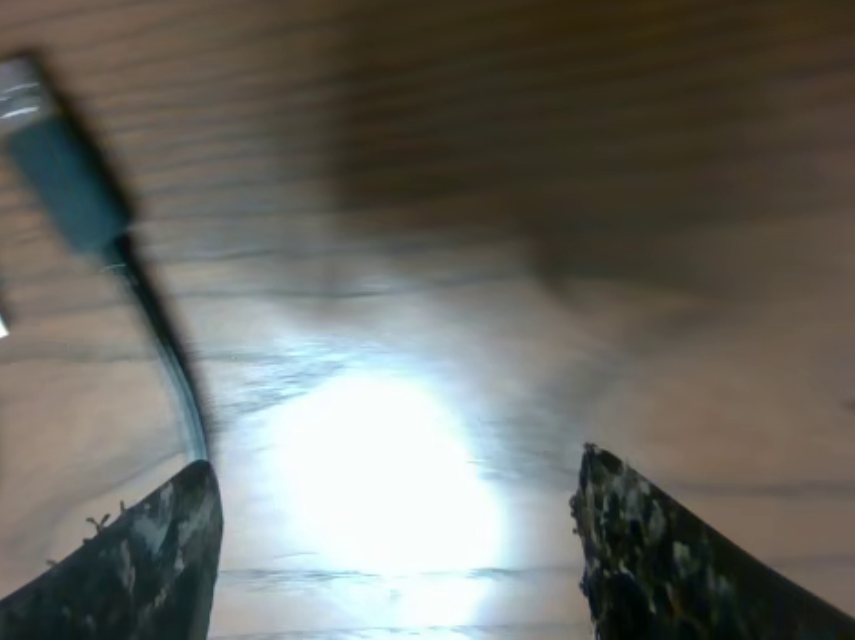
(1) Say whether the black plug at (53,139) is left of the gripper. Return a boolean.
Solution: True
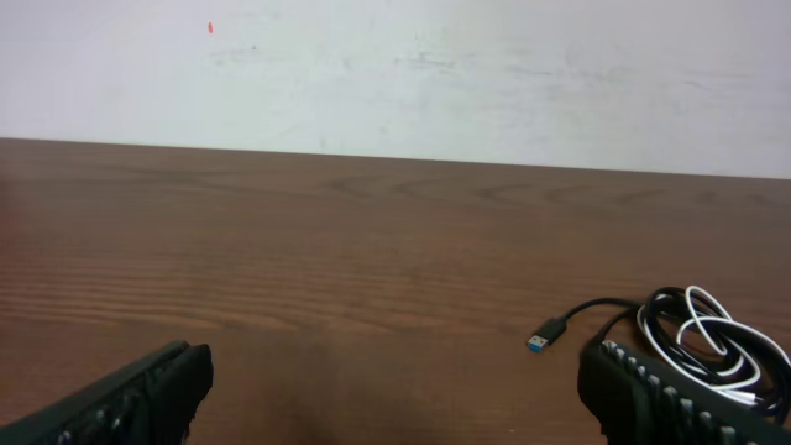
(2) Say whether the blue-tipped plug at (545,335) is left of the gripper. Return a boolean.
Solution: False
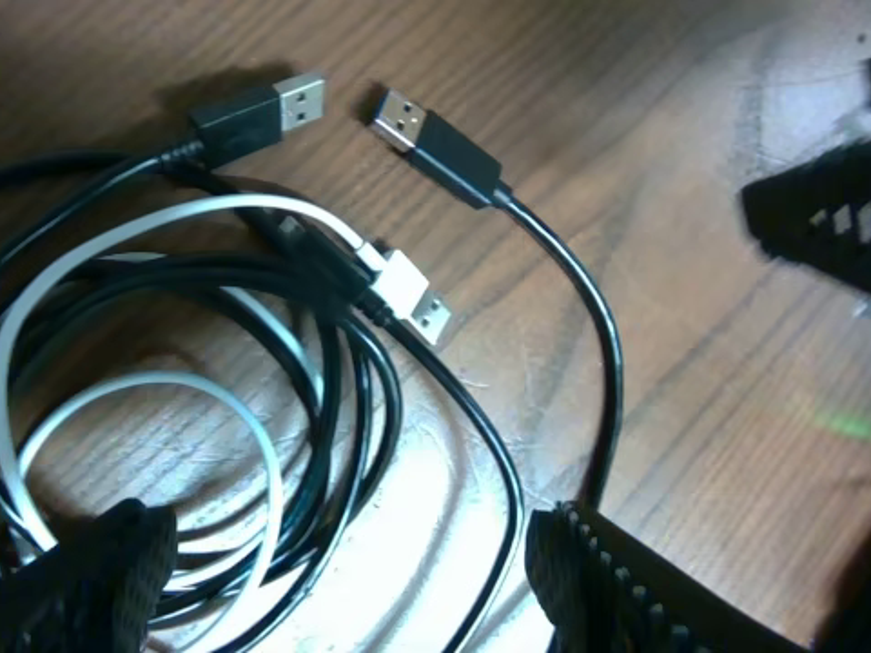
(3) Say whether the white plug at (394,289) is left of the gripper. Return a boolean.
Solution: False
